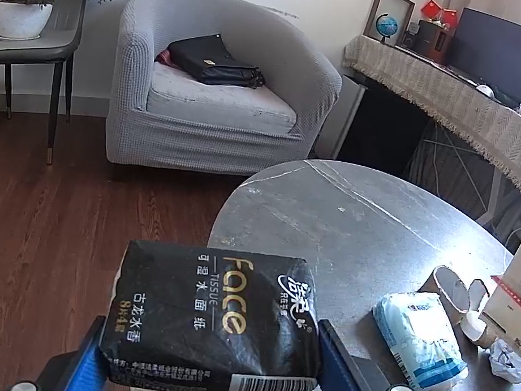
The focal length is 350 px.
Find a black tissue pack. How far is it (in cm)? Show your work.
Pixel: (209, 322)
Endpoints: (109, 309), (317, 335)
Apparent size = sqrt((317 - 109)^2 + (335 - 309)^2) = 210 px
Actual size: about 6.8 cm
Depth = focal length * actual size / apparent size = 350 * 6.8 / 210 = 11.3 cm
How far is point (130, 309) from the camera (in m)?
0.11
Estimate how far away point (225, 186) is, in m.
1.30
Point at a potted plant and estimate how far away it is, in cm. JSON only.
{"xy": [24, 10], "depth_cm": 87.0}
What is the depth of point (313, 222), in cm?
28.8
